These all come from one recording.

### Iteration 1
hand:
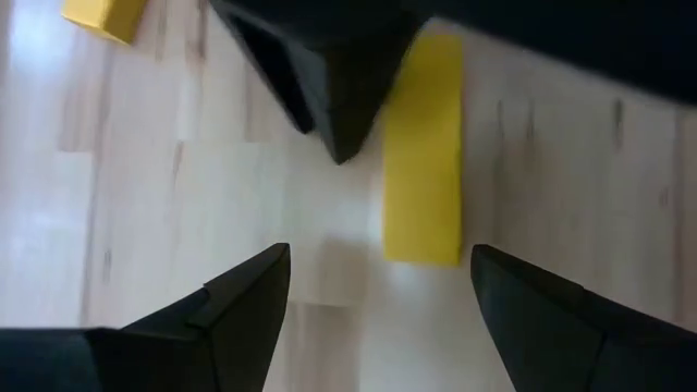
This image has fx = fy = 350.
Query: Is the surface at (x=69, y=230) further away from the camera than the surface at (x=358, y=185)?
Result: Yes.
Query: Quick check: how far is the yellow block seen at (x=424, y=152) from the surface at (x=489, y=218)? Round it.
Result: 3 cm.
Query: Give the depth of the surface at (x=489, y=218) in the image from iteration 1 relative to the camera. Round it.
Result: 12 cm.
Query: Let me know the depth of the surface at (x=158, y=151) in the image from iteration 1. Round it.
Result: 15 cm.

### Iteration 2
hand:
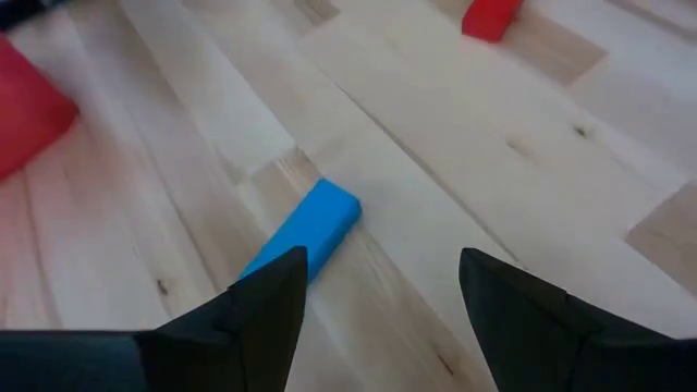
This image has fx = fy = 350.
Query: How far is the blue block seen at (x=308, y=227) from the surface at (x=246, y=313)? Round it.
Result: 10 cm.
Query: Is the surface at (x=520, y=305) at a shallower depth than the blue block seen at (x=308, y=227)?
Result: Yes.
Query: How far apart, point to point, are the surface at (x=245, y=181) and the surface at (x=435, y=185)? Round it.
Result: 11 cm.
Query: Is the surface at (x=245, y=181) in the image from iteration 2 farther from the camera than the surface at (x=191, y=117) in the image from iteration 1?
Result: Yes.
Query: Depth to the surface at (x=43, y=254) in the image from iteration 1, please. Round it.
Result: 17 cm.
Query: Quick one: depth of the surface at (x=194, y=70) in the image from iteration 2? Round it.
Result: 26 cm.
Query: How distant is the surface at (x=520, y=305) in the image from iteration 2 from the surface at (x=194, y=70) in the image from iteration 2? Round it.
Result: 26 cm.
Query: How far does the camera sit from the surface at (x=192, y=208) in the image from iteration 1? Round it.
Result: 15 cm.
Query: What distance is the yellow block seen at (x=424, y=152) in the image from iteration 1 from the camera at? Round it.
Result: 12 cm.
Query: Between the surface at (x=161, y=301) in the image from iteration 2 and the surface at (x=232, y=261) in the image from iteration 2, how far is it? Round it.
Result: 4 cm.
